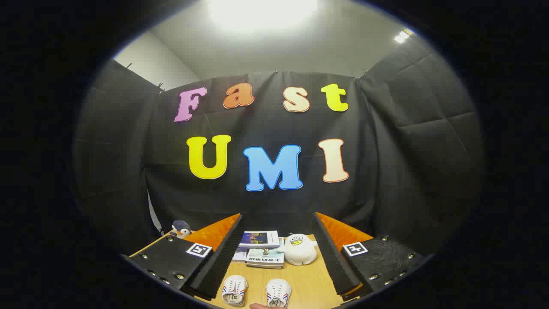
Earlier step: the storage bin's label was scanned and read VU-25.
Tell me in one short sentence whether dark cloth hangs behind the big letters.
Yes, dark cloth hangs behind the letters.
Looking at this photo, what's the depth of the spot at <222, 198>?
About 826 mm from the camera.
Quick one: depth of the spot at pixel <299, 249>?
Estimated at 469 mm.
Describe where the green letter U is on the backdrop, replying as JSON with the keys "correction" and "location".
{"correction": "The letter U is yellow, not green.", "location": "on the lower row of letters, at the left"}
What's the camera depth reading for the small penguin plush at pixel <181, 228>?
Close to 479 mm.
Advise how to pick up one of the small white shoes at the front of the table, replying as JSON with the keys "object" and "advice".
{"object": "small white shoe", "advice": "Grip it gently across its sides and lift straight up, without squashing it."}
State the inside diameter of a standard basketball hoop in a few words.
18 inches (about 46 cm)
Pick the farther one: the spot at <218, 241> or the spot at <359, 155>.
The farther one is the spot at <359, 155>.
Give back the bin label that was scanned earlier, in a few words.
VU-25
